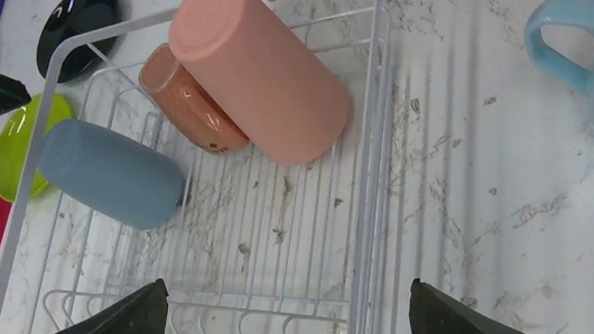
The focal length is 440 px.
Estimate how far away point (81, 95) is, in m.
0.561
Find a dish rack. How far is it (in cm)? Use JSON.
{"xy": [268, 260], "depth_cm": 38.0}
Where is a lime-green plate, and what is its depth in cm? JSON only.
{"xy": [11, 147], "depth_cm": 58.0}
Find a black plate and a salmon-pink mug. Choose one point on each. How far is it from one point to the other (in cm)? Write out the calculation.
Black plate: pixel (89, 8), depth ≈ 58.1 cm
Salmon-pink mug: pixel (243, 55), depth ≈ 26.2 cm
Gap across the image ≈ 31.1 cm
Depth gap = 58.1 - 26.2 = 31.9 cm
Distance = √(gap across the image² + depth gap²) = √(31.1² + 31.9²) = 44.6 cm
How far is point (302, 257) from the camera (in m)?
0.367
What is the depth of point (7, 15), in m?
0.705
